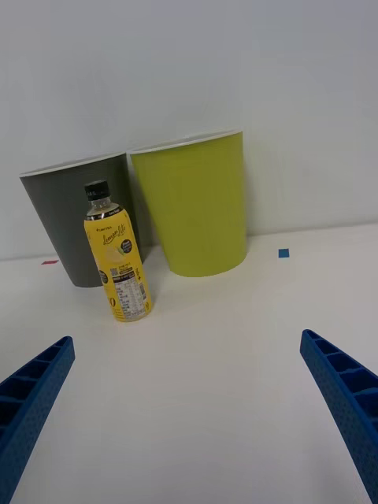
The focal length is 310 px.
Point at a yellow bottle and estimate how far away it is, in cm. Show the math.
Location: (110, 235)
Endpoints: (94, 182), (137, 319)
Apparent span = sqrt((137 - 94)^2 + (319 - 182)^2) = 144 px
Real span: about 20.7 cm
Depth = focal length * real span / apparent span = 310 * 20.7 / 144 = 44.6 cm
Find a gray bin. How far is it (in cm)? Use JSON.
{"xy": [61, 200], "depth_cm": 51.0}
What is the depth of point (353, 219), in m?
0.644
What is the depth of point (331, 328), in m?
0.371
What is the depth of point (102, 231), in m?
0.407
